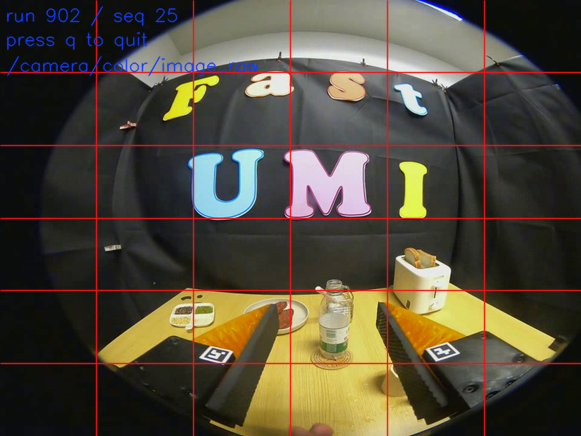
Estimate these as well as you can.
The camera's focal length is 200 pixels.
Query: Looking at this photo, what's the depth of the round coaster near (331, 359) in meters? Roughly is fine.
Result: 0.31
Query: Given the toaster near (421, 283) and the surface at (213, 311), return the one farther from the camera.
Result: surface at (213, 311)
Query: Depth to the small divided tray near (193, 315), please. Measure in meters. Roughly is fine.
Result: 0.50
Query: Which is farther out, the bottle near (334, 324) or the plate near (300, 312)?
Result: plate
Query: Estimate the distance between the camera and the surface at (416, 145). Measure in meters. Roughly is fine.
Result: 0.77
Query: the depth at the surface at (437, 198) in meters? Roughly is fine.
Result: 0.77
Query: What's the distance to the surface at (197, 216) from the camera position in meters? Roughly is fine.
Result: 0.75
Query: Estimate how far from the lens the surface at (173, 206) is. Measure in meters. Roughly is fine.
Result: 0.75
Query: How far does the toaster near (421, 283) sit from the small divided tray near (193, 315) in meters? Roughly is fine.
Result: 0.67
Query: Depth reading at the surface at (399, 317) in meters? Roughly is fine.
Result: 0.10
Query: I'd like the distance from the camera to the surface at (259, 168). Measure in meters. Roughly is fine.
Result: 0.75
